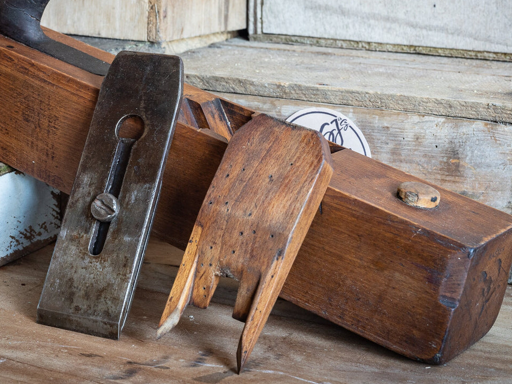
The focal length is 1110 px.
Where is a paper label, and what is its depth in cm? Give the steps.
Location: (332, 127)
Endpoints: (297, 111), (369, 146)
Span in the image = sqrt((369 - 297)**2 + (146 - 111)**2) = 80 px
Actual span ~ 5.7 cm
Distance from the camera = focal length * actual span / span in the image = 1110 * 5.7 / 80 = 79.1 cm
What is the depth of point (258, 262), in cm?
62.2
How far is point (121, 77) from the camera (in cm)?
69.5
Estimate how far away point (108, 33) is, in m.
0.907
